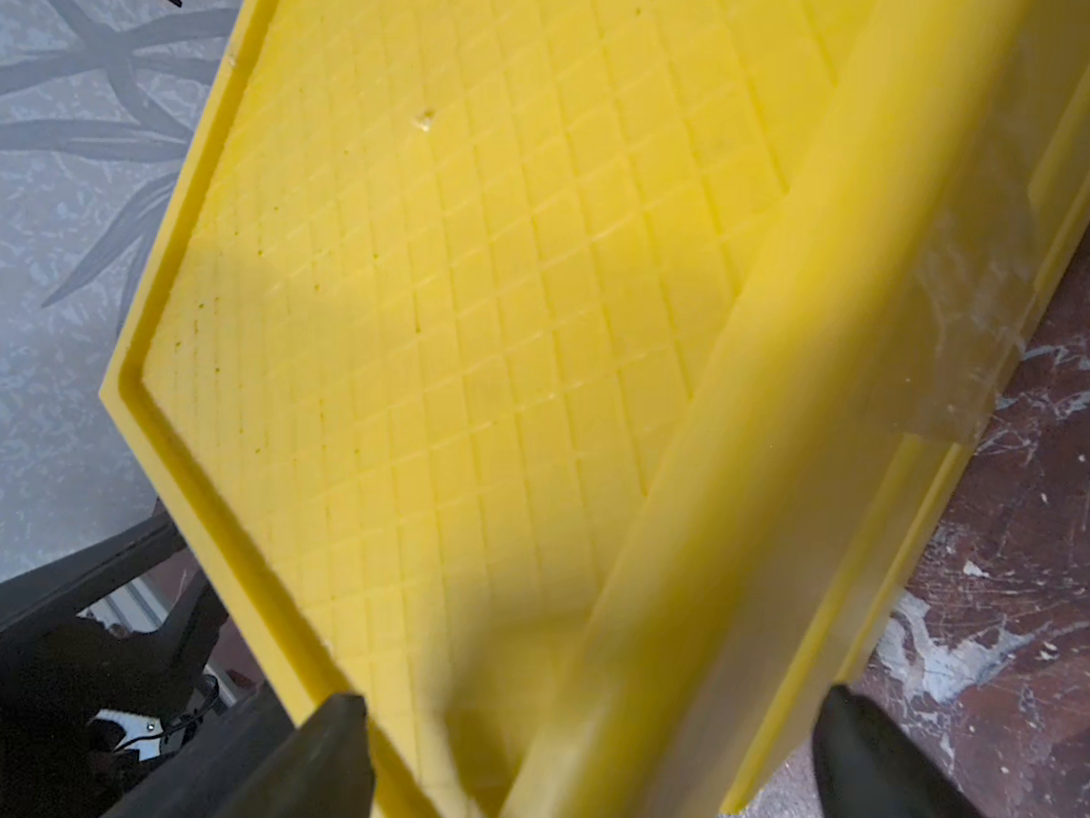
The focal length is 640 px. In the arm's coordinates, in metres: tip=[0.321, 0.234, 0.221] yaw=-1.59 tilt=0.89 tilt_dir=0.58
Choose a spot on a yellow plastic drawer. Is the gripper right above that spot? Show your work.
Yellow plastic drawer: pixel (660, 133)
Where the gripper would land: (595, 720)
Error right in the picture ≈ 0.017 m
Error up in the picture ≈ 0.080 m
Picture right, in the arm's axes = (cos(yaw), sin(yaw)) = (cos(-1.59), sin(-1.59)) = (-0.019, -1.000)
Picture up, in the arm's axes = (-sin(yaw), cos(yaw)) = (1.000, -0.019)
Move = error right × picture right + error up × picture up = 0.017 × (-0.019, -1.000) + 0.080 × (1.000, -0.019) = (0.080, -0.019) m
Target = tip + move = (0.321, 0.234) + (0.080, -0.019) = (0.401, 0.215) m
Length of the move = √(0.080² + (-0.019)²) = 0.082 m
Lined up (within 0.02 m)? 0.082 ≥ 0.02, so no
